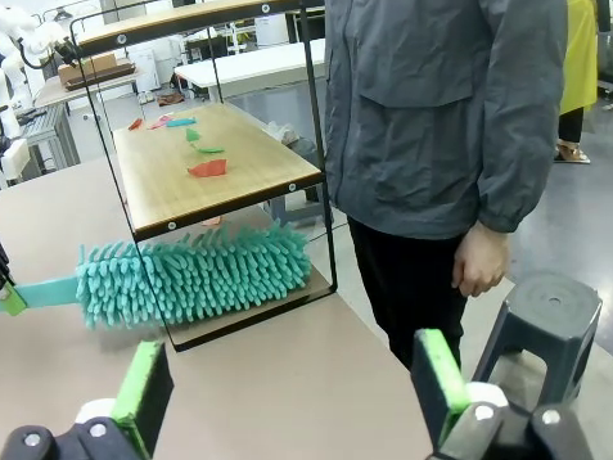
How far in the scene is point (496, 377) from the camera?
1287mm

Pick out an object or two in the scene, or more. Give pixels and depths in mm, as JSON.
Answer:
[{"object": "teal duster", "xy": [193, 275], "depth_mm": 518}, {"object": "shelf", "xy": [180, 195], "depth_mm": 471}]

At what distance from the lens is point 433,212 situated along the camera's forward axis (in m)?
0.643

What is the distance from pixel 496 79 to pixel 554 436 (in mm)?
494

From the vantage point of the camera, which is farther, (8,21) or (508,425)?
(8,21)

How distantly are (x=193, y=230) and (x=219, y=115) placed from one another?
0.629ft

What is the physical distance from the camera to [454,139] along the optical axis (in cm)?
58.4

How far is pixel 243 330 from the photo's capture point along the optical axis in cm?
52.0

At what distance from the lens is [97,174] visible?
101.9 cm

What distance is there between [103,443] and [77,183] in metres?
1.030

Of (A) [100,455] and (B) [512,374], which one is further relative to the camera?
(B) [512,374]

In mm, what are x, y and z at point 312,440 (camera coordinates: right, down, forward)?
(8, 188, 386)

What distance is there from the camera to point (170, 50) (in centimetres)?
584.8

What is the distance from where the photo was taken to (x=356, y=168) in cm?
69.8

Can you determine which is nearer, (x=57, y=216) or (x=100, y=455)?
(x=100, y=455)

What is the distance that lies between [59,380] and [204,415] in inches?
7.53

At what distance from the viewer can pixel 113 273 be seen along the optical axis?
0.473 m

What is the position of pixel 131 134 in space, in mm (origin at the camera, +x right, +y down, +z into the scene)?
(-279, -153, 694)
